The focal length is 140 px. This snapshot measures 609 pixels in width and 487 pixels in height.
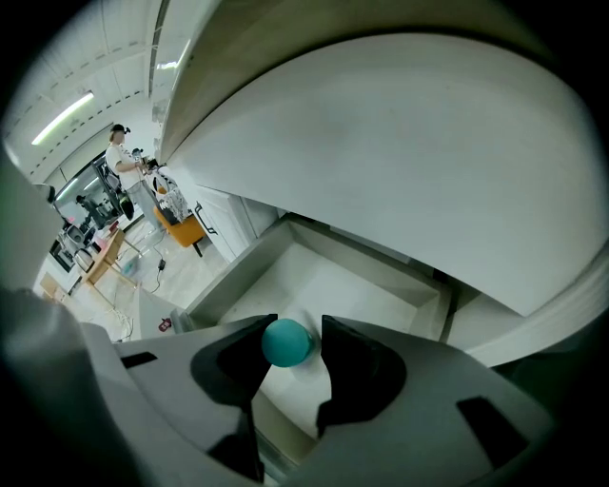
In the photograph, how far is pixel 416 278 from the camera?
12.8cm

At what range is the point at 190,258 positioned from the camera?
1054 mm

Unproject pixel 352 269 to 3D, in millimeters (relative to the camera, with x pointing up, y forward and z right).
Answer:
(-30, 189, 69)

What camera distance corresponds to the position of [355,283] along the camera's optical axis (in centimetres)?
18.2

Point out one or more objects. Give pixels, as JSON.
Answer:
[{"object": "drawer", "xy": [231, 273]}, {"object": "small teal ball", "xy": [285, 342]}]

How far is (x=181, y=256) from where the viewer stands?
1.089 meters

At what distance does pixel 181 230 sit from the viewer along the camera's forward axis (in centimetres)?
84.9

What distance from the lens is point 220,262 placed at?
3.193 feet

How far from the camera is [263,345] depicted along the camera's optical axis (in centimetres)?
7.4

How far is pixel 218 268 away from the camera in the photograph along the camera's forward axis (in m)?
0.945

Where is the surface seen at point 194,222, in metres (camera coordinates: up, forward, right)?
(0.184, 0.887, -0.773)
